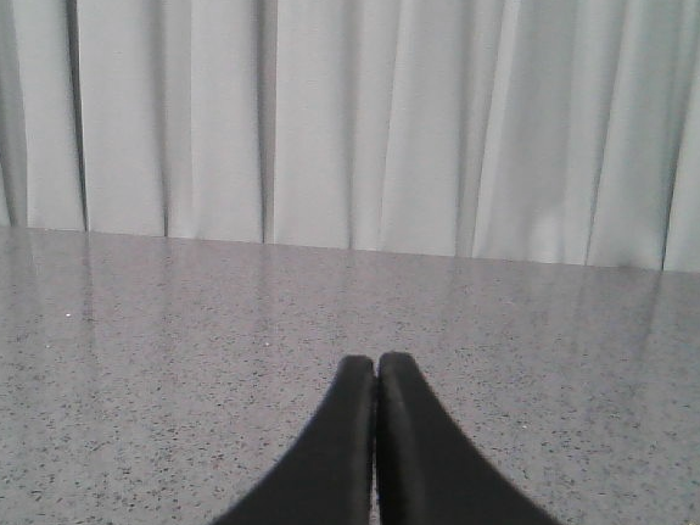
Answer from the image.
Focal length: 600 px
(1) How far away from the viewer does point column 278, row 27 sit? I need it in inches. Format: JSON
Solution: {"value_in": 28.3}
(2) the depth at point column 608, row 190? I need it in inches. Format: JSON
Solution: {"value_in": 29.3}
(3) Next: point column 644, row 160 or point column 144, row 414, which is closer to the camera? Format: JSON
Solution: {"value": "point column 144, row 414"}
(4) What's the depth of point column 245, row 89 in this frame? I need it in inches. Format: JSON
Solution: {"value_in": 29.1}
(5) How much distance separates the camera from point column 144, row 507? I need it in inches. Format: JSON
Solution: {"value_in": 12.1}
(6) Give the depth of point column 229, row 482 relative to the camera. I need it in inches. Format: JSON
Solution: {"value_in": 12.8}
